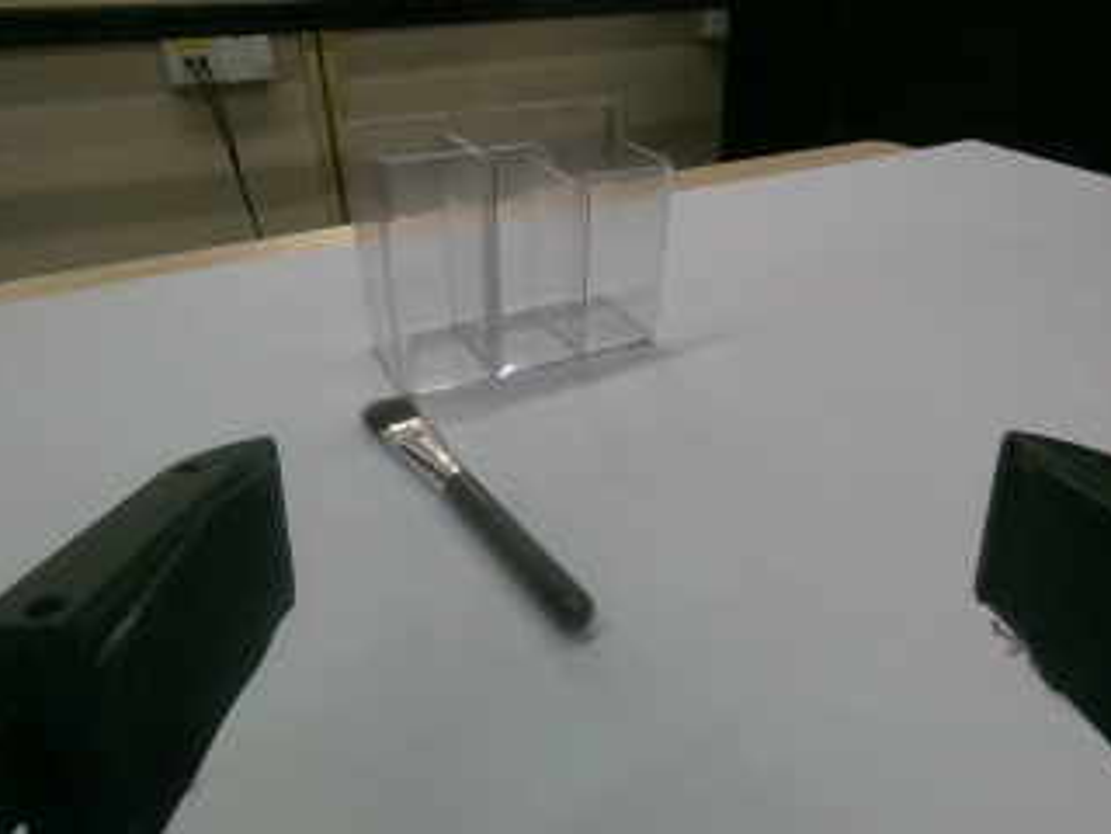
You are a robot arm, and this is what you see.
Prompt: Looking at the organizer, how wide is it? I need it in meters. Tell me briefly.
Response: Probably around 0.13 metres.

Prompt: Compute the norm of the vector from the organizer seen at (512, 199) to the makeup brush seen at (394, 415). I need it in meters. Tell me briefly.
Response: They're about 0.10 metres apart.

Prompt: distance camera the makeup brush
I need it in meters. Tell me briefly.
Response: The makeup brush sits about 0.30 metres away.

